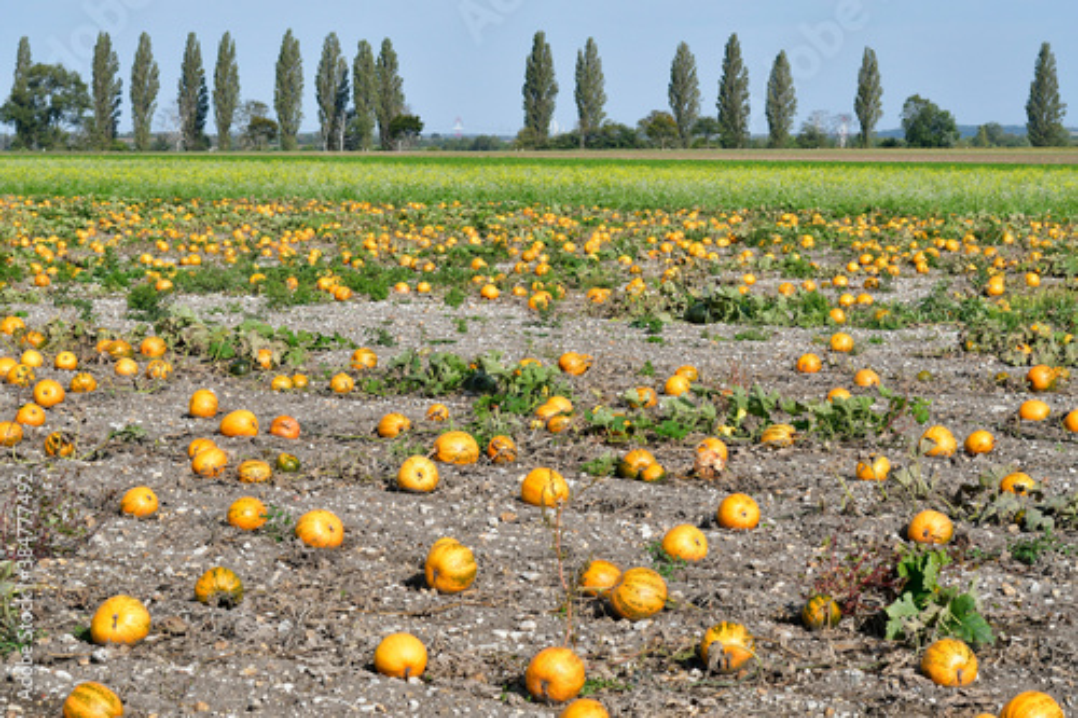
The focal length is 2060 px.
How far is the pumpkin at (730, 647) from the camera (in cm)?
750.4
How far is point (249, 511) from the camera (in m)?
10.023
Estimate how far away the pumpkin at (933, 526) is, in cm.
974.2
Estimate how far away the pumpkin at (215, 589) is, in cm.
836.7
